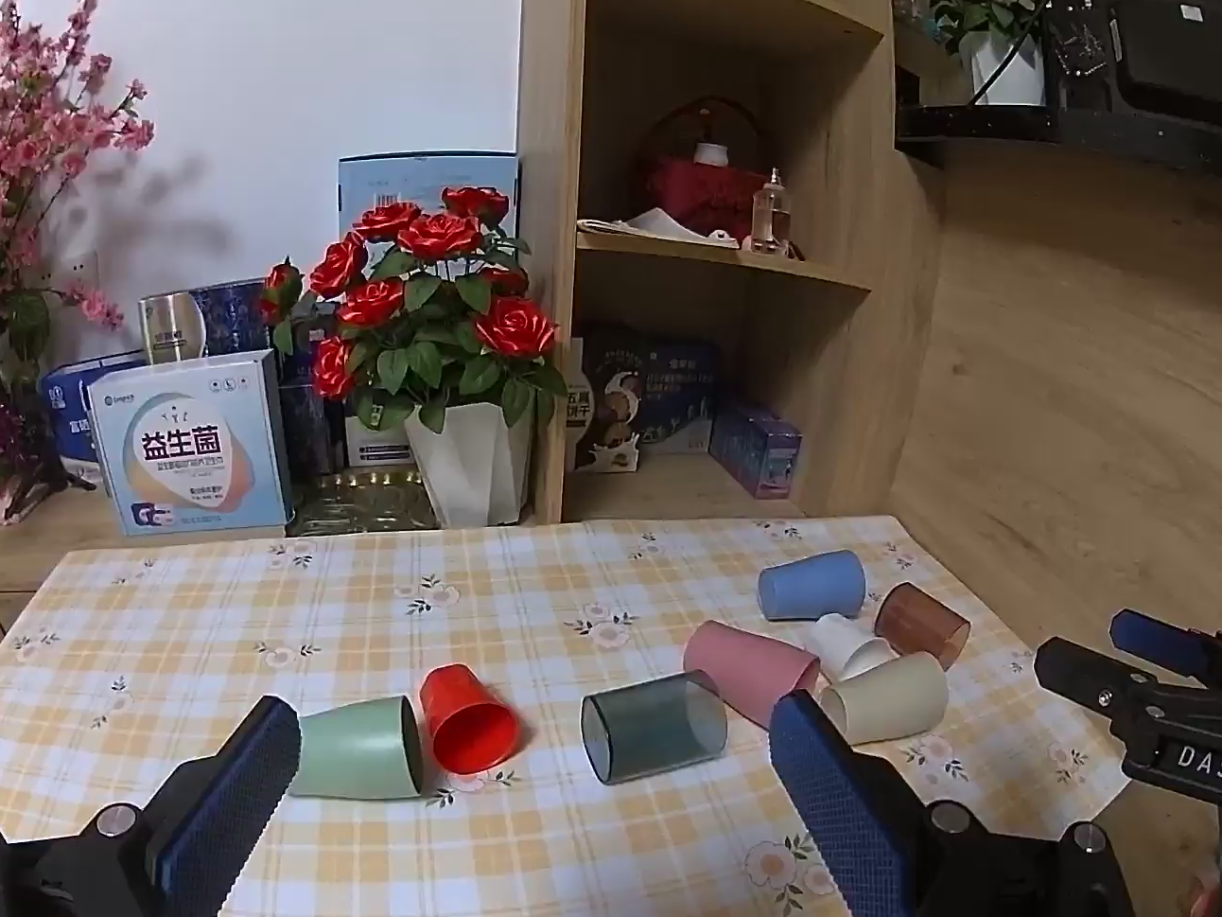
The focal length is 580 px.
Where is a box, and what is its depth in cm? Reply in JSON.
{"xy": [185, 436], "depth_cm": 67.8}
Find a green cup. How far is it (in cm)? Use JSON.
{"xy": [358, 752], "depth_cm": 34.6}
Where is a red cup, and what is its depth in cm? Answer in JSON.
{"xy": [475, 731], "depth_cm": 42.8}
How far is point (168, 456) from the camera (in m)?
0.685
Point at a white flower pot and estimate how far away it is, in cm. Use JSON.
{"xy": [475, 467], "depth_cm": 69.5}
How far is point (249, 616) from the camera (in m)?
0.551
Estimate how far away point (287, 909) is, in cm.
28.9
